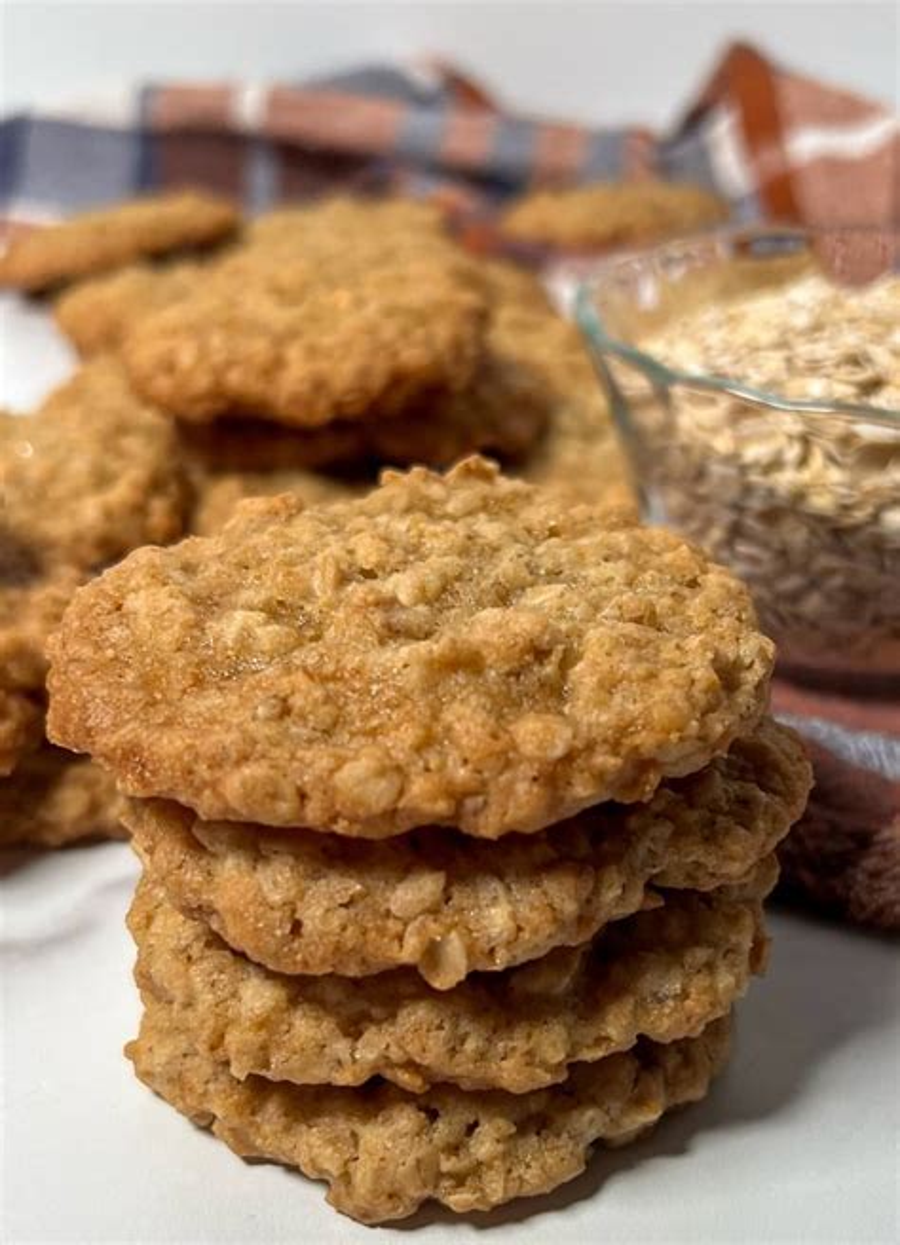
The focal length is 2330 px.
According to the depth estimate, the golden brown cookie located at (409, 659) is 23.5 centimeters from the camera.
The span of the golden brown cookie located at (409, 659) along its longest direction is 7.3 centimeters.
